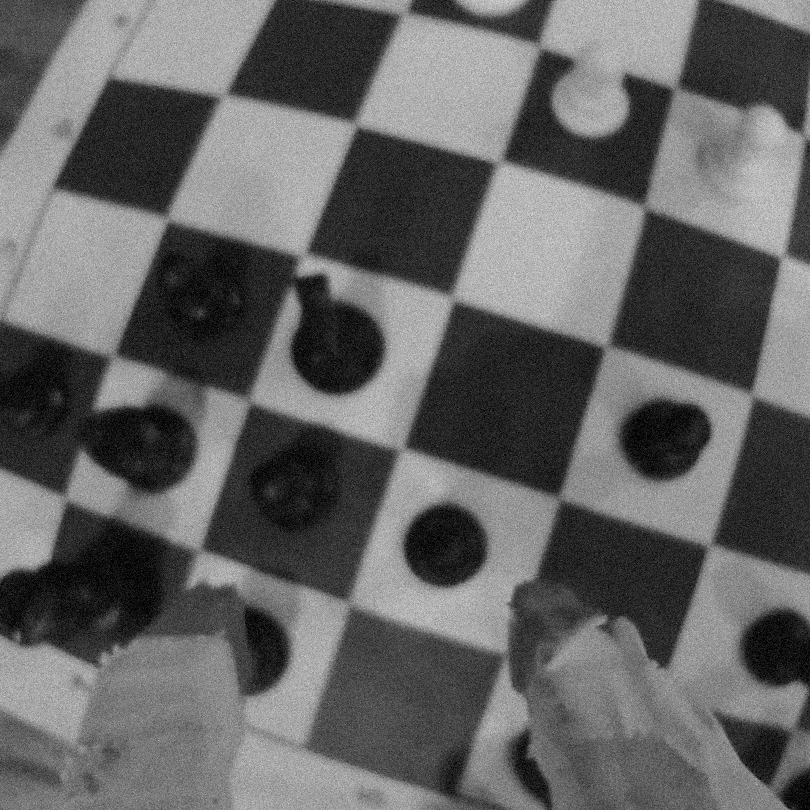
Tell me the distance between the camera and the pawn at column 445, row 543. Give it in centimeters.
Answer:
18 centimetres
